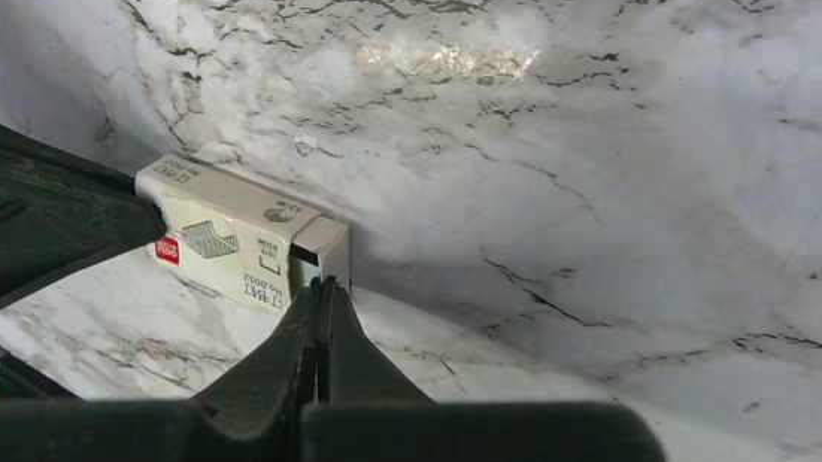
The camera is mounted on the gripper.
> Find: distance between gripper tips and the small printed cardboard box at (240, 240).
2.7 cm
